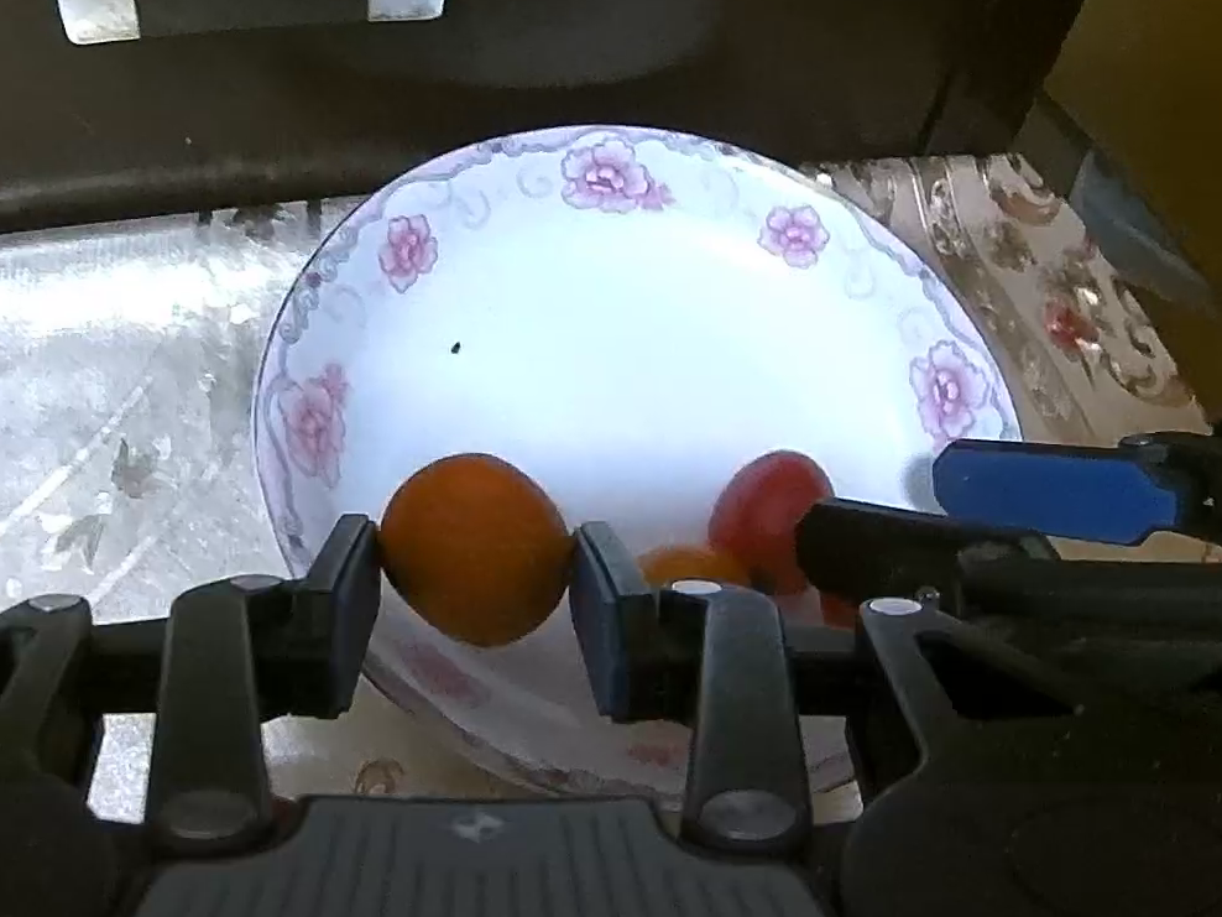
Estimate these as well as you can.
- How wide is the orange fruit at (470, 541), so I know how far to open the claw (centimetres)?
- That'd be about 3.1 centimetres.
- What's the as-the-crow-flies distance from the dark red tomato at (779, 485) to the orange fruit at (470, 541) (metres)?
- They're about 0.087 metres apart.
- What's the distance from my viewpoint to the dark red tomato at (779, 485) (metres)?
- Its depth is about 0.190 metres.
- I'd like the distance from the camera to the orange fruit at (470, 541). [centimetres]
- It's about 13.4 centimetres away.
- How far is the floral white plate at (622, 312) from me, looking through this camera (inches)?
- I'd say 9.8 inches.
